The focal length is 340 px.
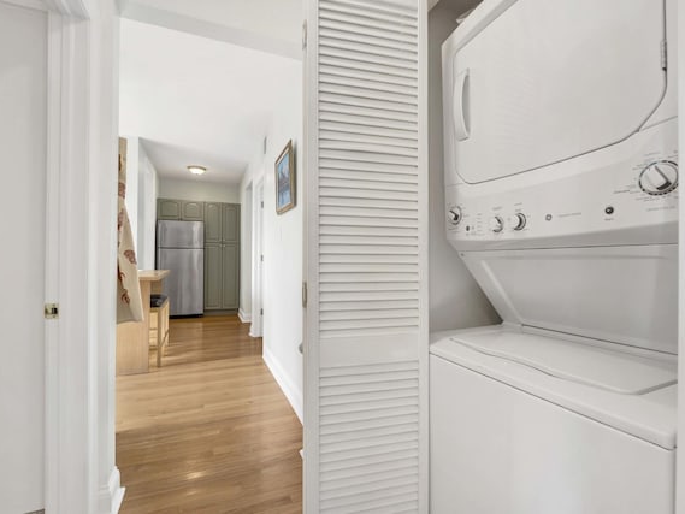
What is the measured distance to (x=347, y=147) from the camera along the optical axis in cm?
99

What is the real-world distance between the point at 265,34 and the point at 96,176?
0.97m

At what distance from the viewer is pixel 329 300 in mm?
983

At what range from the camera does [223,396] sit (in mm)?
2631

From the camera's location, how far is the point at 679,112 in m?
0.45

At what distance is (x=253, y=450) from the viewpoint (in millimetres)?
1914

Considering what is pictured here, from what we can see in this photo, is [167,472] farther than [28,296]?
Yes

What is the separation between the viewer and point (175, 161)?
5.03 metres

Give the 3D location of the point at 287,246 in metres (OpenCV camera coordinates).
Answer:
(-0.43, -0.08, 2.64)

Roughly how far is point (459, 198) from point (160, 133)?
3901 millimetres

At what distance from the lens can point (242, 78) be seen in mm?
2662

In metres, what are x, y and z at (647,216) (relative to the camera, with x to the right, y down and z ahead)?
(0.55, -0.07, 0.60)

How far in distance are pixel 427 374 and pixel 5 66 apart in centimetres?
171

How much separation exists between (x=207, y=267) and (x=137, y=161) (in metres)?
2.50

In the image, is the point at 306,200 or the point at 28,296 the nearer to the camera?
the point at 306,200

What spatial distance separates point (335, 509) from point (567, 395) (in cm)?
73

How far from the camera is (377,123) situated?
3.31 feet

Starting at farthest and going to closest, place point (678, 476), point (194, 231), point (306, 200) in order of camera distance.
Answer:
point (194, 231) → point (306, 200) → point (678, 476)

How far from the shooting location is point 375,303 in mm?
1016

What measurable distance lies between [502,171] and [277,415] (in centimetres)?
213

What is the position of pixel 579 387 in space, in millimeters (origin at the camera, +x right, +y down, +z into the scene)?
(455, 249, 639)

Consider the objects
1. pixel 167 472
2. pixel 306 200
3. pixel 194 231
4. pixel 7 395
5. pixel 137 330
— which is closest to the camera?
pixel 306 200

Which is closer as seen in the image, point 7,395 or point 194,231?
point 7,395
